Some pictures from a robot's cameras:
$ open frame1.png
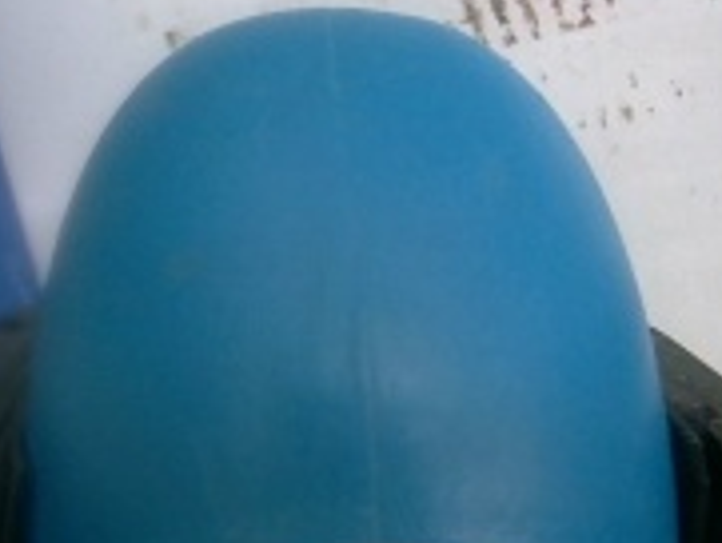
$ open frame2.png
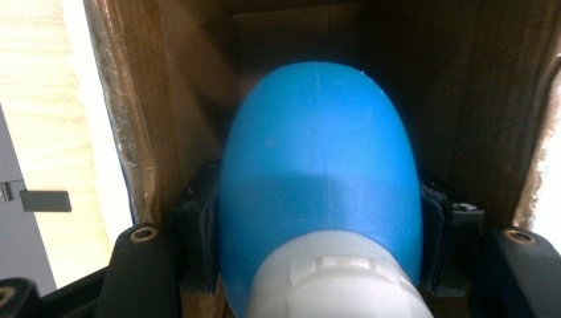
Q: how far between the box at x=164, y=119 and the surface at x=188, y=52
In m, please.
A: 0.037
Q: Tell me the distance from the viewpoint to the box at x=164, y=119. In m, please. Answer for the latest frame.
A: 0.083
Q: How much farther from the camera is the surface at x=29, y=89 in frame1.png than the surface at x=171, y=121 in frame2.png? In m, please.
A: 0.266
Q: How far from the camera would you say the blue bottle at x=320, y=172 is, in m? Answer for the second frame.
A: 0.070
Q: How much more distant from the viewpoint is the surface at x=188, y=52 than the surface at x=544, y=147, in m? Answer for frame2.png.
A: 0.041
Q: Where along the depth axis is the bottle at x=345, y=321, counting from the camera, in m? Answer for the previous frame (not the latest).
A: 0.072
